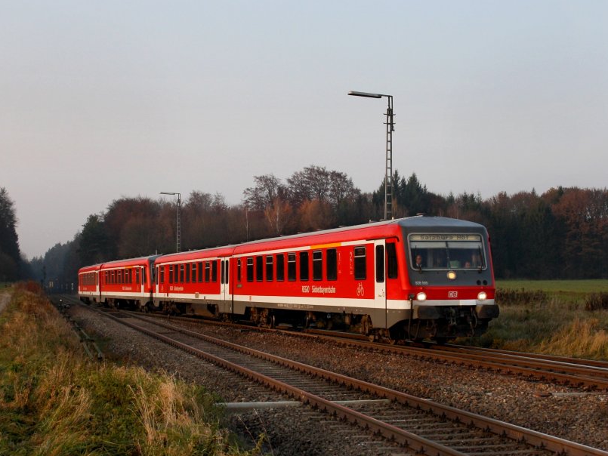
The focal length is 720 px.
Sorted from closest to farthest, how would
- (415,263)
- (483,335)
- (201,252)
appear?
(415,263)
(483,335)
(201,252)

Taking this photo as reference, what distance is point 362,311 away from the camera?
17.3 meters

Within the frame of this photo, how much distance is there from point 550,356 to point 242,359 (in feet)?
21.8

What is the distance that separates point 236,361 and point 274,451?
7952 millimetres

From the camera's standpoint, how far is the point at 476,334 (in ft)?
54.5

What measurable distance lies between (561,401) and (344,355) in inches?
260

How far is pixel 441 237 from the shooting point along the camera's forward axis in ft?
54.0

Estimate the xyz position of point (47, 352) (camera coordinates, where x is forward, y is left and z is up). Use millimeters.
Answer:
(13284, 4836, -2354)

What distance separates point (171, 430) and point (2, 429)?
2.39m

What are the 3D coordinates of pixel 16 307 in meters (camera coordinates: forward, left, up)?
(33.79, 13.78, -3.81)

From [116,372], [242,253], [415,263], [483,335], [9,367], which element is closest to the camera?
[116,372]

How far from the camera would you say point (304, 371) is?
1352 centimetres

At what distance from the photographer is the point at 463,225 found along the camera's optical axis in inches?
668

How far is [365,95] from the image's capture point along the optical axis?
21.1 meters

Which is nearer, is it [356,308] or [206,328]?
[356,308]

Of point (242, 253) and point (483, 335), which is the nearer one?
point (483, 335)

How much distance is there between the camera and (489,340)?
18831 millimetres

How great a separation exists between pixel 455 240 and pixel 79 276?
166 ft

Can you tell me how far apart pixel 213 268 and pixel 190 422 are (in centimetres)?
2119

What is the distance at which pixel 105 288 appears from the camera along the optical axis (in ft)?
158

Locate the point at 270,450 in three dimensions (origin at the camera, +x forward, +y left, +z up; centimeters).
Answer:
(774, 36, -242)

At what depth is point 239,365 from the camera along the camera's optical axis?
14.7 metres

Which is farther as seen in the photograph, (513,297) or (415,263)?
(513,297)
